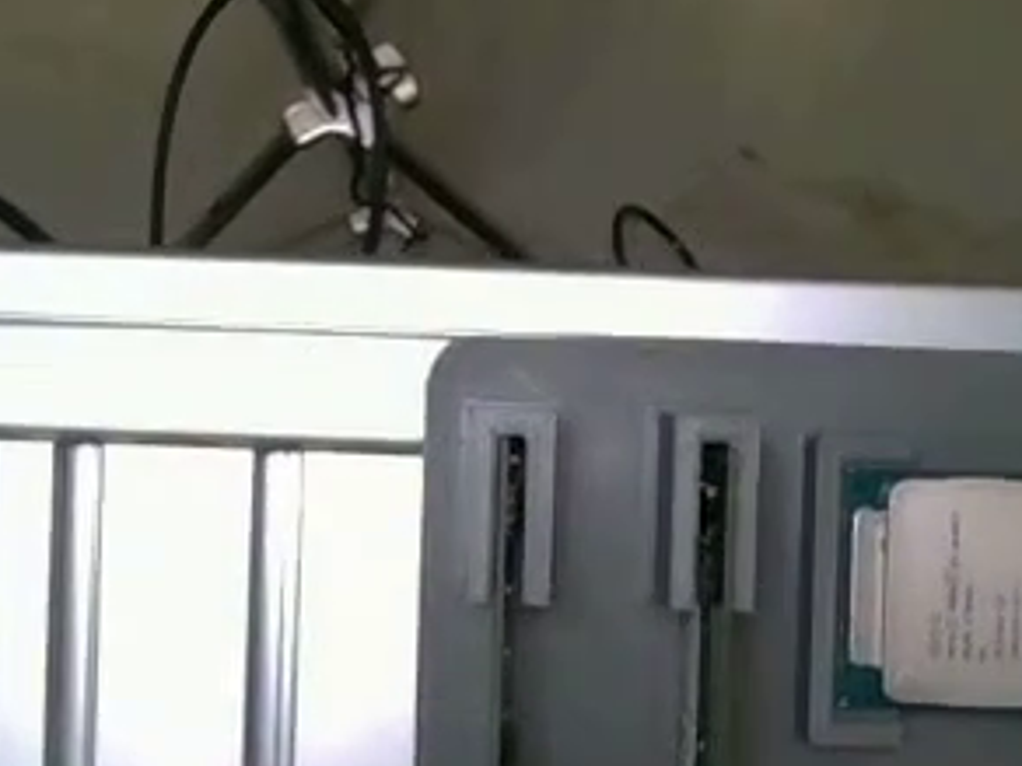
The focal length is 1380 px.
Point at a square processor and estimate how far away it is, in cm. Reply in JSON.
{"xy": [978, 582], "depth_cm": 25.3}
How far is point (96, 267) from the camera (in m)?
0.272
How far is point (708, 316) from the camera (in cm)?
27.1
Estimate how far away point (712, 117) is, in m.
1.130
